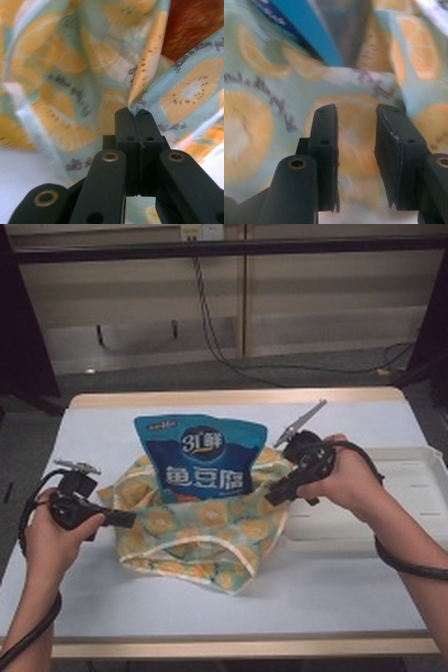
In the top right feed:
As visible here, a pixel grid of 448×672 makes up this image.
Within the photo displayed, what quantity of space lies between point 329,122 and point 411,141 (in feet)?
0.100

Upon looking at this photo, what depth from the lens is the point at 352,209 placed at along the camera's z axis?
180 mm

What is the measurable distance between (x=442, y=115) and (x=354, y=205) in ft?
0.356

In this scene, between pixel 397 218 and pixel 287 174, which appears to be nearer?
pixel 287 174

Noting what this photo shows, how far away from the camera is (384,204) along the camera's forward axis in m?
0.176

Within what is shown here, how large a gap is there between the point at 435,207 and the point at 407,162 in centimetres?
1.5

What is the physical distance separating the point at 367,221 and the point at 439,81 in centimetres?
12.0

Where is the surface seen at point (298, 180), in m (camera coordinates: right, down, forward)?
(-0.010, 0.018, 0.064)

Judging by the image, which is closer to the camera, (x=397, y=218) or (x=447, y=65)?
(x=447, y=65)

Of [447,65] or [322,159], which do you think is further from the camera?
[447,65]

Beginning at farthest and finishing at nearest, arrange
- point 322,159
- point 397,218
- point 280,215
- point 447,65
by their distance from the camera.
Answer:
point 397,218 > point 447,65 > point 322,159 > point 280,215

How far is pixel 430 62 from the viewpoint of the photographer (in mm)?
106

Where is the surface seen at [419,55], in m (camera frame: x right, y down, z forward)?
(0.037, -0.025, 0.108)

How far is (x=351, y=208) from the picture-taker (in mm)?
180

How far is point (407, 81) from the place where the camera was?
0.105 m

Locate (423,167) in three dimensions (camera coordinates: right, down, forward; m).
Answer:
(0.026, 0.016, 0.072)

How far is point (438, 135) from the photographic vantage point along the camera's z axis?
102 mm

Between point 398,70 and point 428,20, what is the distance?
0.027m

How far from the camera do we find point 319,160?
0.078 meters

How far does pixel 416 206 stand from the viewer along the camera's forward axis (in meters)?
0.081

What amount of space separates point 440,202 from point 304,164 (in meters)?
0.037

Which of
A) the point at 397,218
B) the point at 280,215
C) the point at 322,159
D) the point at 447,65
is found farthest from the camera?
the point at 397,218

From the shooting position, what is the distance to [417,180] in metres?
0.078
